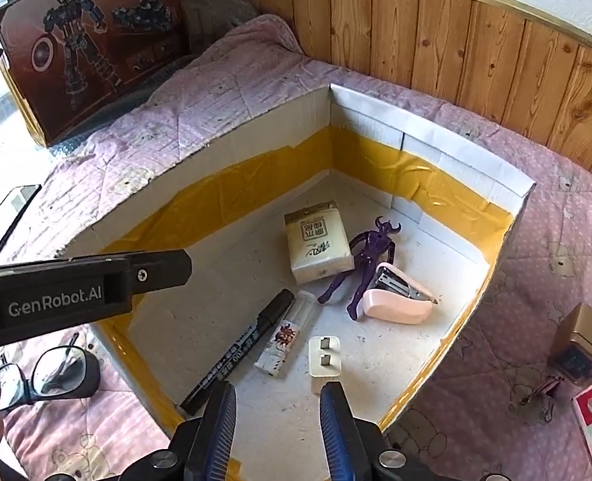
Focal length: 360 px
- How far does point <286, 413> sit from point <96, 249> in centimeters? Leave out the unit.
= 19.0
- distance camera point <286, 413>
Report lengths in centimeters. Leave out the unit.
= 24.7
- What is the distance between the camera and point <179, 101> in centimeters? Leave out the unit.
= 60.7
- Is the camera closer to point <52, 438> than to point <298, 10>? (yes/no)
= yes
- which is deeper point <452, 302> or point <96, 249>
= point <452, 302>
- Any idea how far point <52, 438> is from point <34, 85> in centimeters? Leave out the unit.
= 61.5
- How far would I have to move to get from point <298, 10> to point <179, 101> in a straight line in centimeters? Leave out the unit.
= 32.1
